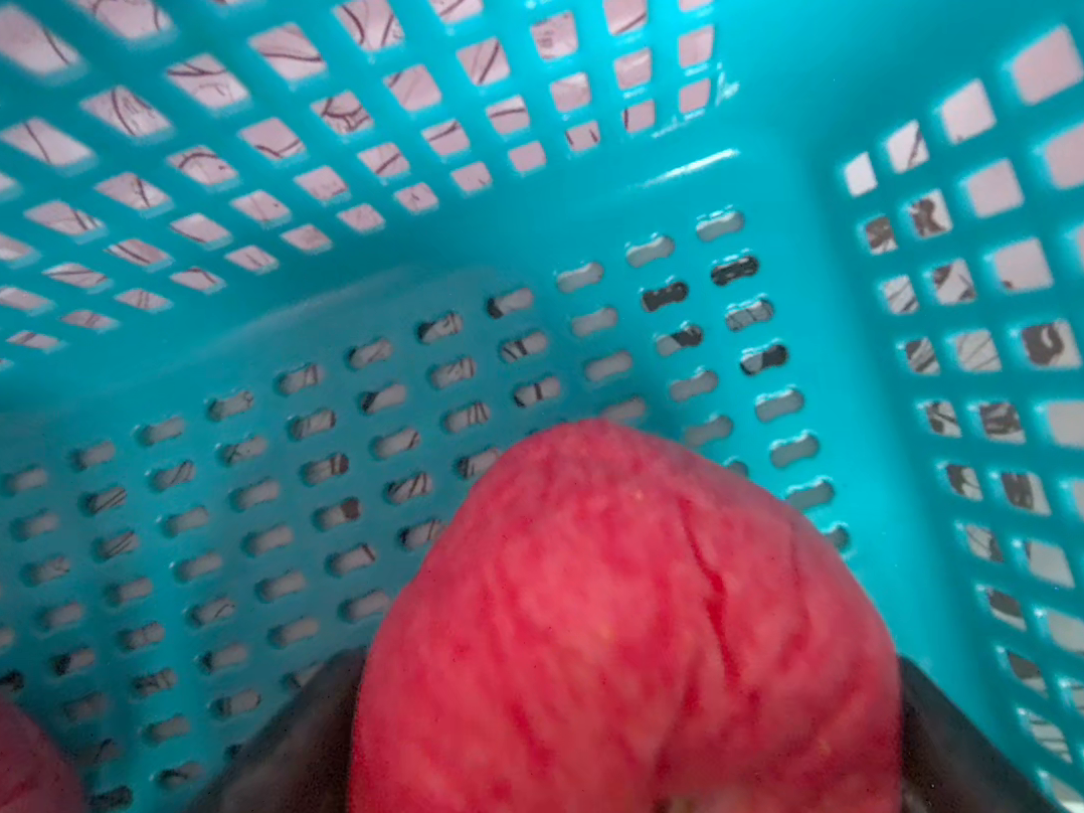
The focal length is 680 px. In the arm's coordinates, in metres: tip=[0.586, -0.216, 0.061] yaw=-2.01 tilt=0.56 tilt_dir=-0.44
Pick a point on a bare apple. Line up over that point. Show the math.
Bare apple: at (622, 657)
Going straight down, the gripper lands at: (625, 693)
Gap right in the image ≈ 0.000 m
Gap up in the image ≈ 0.017 m
Image right, in the arm's axes = (cos(yaw), sin(yaw)) = (cos(-2.01), sin(-2.01)) = (-0.425, -0.905)
Image up, in the arm's axes = (-sin(yaw), cos(yaw)) = (0.905, -0.425)
Move = gap right × image right + gap up × image up = 0.000 × (-0.425, -0.905) + 0.017 × (0.905, -0.425) = (0.015, -0.007) m
Goal = tip + move = (0.586, -0.216) + (0.015, -0.007) = (0.601, -0.223) m
Length of the move = √(0.015² + (-0.007)²) = 0.017 m
Lined up to begin with (within 0.02 m)? 0.017 < 0.02, so yes
